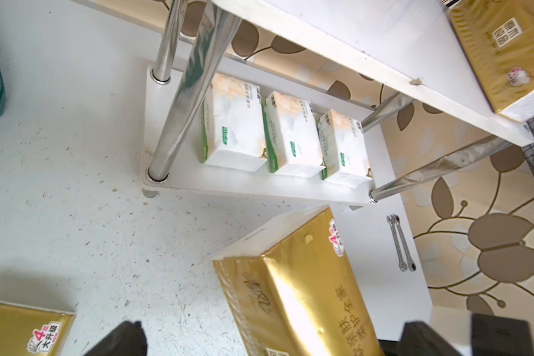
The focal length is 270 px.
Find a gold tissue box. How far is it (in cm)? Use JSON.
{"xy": [289, 286], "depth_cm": 17.0}
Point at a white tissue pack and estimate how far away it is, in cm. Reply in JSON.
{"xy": [235, 144], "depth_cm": 39.0}
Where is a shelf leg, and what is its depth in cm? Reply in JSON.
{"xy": [219, 24], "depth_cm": 17.9}
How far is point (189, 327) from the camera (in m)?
0.39
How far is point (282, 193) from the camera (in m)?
0.48
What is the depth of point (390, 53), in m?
0.23
